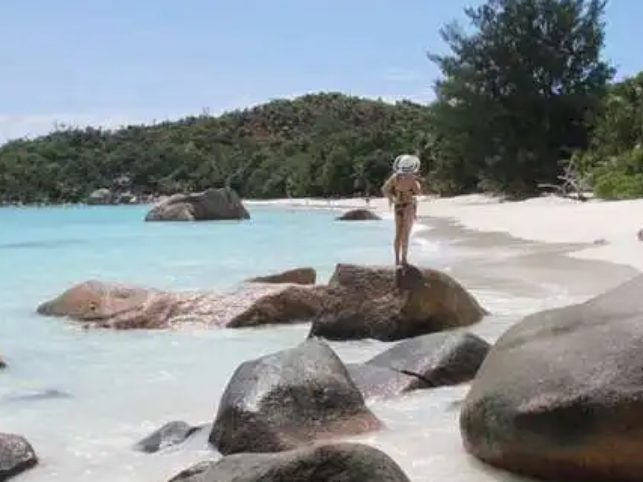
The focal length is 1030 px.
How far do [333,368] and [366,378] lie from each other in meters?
1.07

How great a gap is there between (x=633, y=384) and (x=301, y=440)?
1939 millimetres

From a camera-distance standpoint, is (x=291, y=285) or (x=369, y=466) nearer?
(x=369, y=466)

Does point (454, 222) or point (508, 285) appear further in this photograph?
point (454, 222)

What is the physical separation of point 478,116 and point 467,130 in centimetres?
110

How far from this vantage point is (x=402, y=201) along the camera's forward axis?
34.7 ft

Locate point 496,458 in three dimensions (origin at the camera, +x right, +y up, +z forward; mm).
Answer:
(847, -1056, 5009)

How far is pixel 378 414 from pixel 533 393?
6.18 feet

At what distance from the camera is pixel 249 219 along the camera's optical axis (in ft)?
165

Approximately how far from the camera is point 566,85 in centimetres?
5224

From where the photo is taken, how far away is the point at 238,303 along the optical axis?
11.6 m

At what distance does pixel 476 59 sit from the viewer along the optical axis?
5115cm

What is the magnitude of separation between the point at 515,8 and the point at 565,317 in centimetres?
4833

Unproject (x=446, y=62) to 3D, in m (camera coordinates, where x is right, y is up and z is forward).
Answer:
(6.28, 8.97, 51.76)

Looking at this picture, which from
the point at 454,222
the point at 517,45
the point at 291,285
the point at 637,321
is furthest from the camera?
the point at 517,45

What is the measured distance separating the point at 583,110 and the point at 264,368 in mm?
47917

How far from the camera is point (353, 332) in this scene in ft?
32.8

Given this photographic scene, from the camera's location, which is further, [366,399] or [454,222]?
[454,222]

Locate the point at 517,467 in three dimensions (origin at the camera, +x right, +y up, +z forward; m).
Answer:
(0.93, -1.07, 4.89)

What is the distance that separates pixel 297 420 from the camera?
5.86m

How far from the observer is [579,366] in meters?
4.75

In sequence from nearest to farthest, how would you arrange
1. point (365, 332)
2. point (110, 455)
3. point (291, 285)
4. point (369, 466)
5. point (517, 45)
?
point (369, 466), point (110, 455), point (365, 332), point (291, 285), point (517, 45)

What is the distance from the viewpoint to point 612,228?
24.0m
